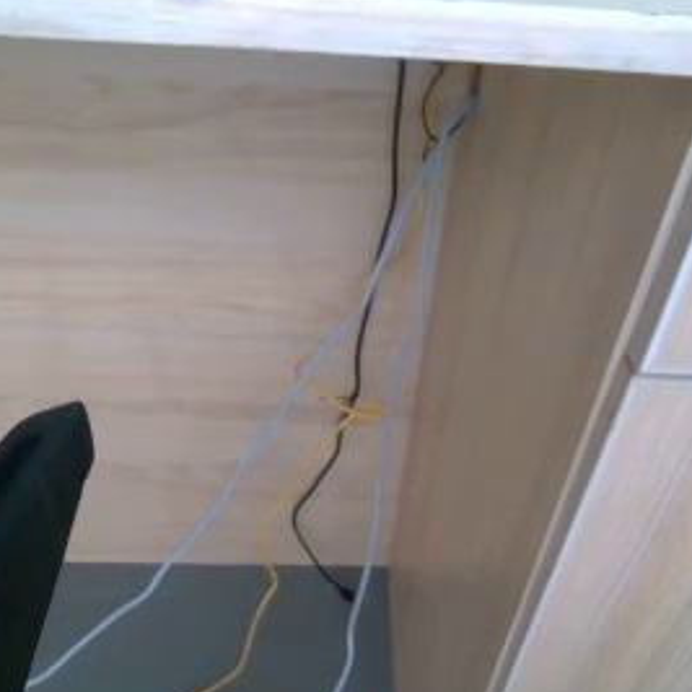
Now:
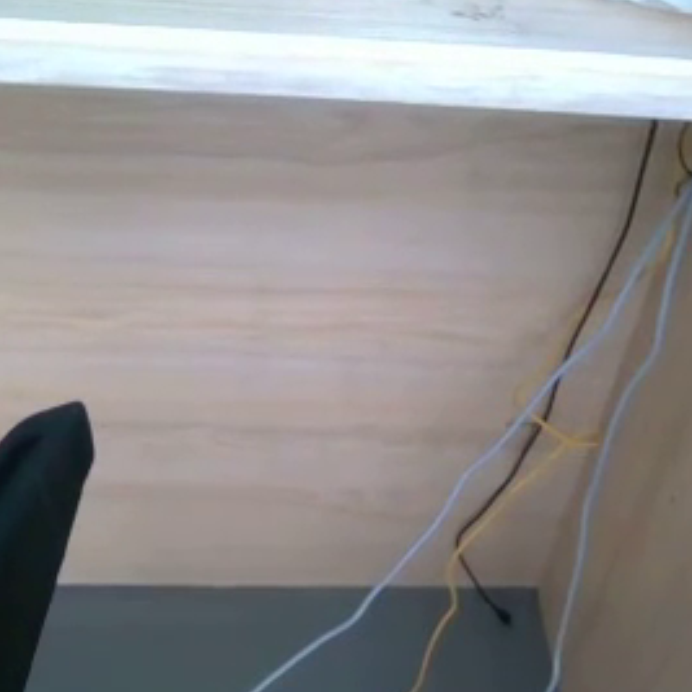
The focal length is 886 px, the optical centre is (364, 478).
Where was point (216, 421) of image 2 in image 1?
[28, 393]
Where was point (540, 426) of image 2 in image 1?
[354, 401]
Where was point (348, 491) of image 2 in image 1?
[175, 466]
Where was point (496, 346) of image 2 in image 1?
[293, 318]
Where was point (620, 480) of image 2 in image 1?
[420, 455]
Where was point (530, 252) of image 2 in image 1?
[307, 222]
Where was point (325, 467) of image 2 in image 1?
[147, 441]
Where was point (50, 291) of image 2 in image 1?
out of view
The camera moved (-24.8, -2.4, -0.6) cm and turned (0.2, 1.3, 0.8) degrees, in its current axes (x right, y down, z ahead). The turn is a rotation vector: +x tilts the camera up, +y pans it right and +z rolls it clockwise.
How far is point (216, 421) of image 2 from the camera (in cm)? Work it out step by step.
In image 1: (28, 393)
Lens distortion: small
With the camera's turn undone = (28, 393) rotated by (-0.2, -1.3, -0.8) degrees = (4, 400)
Disparity in x = 4 - 216 = -212 px
Pixels from centre = 4 - 364 = -360 px
Depth = (focal length * move right - pixels from centre * move ahead) / disparity = (886 * (-24.8) - (-360) * (-0.6)) / (-212) = (-21972.8 - 216) / (-212) = -22188.8 / (-212) = 104.7 cm
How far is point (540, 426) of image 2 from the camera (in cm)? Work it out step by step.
In image 1: (354, 401)
Lens distortion: small
With the camera's turn undone = (354, 401) rotated by (-0.2, -1.3, -0.8) degrees = (333, 404)
Disparity in x = 333 - 540 = -207 px
Pixels from centre = 333 - 364 = -31 px
Depth = (focal length * move right - pixels from centre * move ahead) / disparity = (886 * (-24.8) - (-31) * (-0.6)) / (-207) = (-21972.8 - 18.6) / (-207) = -21991.4 / (-207) = 106.2 cm
